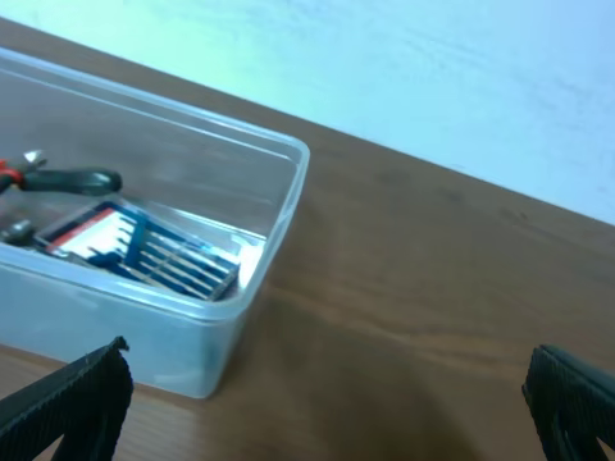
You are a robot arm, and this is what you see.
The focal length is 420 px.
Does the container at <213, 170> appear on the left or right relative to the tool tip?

Left

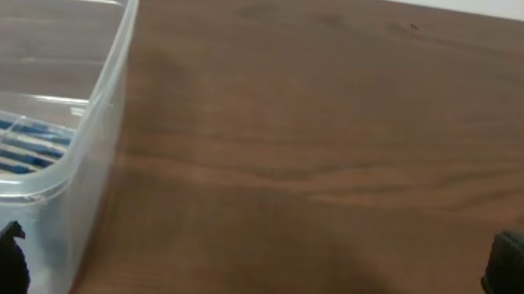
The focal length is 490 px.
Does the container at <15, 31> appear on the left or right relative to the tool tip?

Left

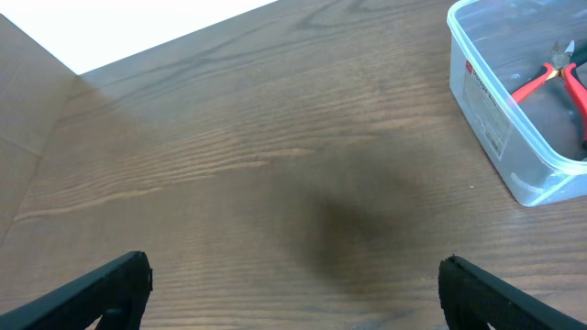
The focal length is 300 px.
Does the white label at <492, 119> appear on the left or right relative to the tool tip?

Right

